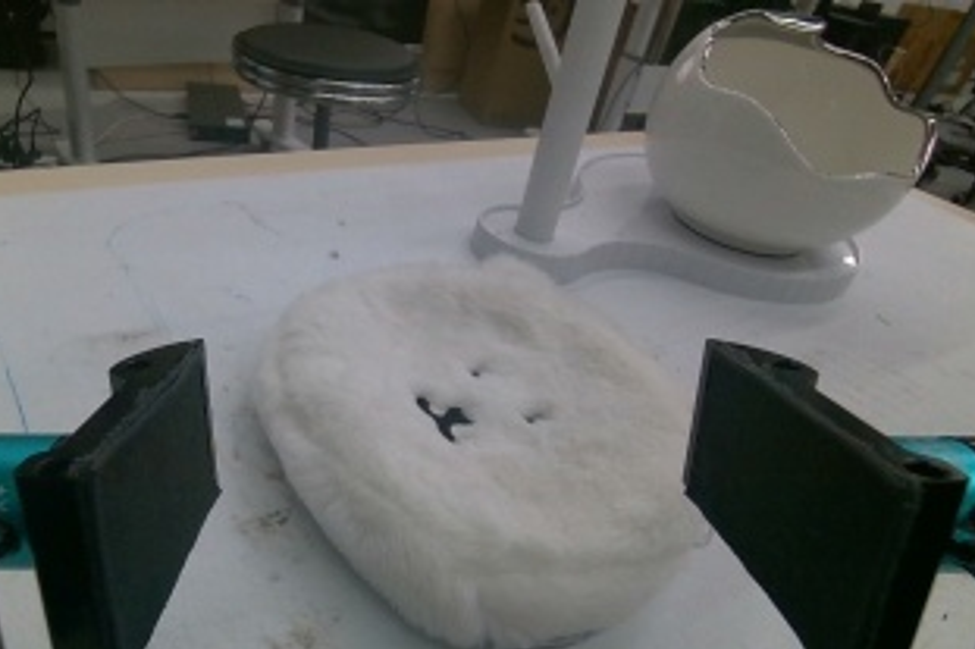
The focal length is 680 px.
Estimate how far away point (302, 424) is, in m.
0.195
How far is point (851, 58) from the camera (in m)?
0.339
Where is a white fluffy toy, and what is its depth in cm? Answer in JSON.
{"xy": [478, 427], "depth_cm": 20.5}
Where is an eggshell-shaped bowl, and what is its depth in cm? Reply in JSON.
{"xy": [785, 145], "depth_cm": 30.5}
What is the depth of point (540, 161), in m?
0.318
